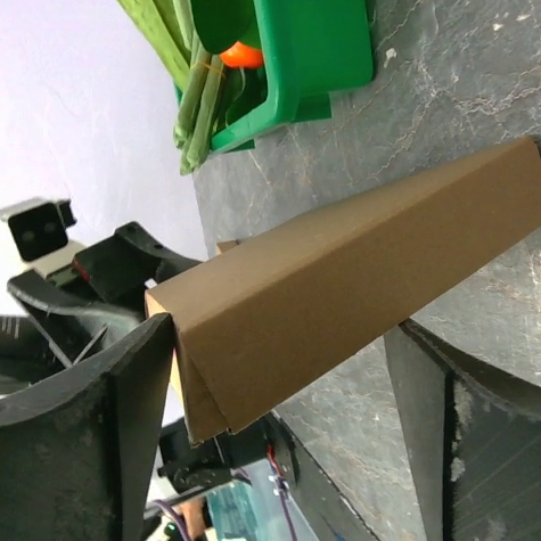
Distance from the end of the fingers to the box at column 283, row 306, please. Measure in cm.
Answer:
Approx. 3.2 cm.
